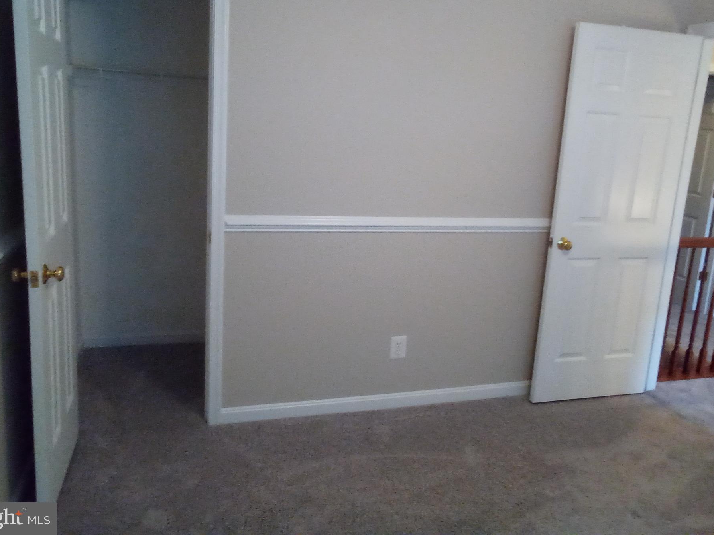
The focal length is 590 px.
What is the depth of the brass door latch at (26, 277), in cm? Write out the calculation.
Edges: (11, 276), (39, 280)
Actual size ~ 9.7 cm
Apparent size = sqrt((39 - 11)**2 + (280 - 276)**2) = 28 px
Depth = focal length * actual size / apparent size = 590 * 9.7 / 28 = 204.4 cm
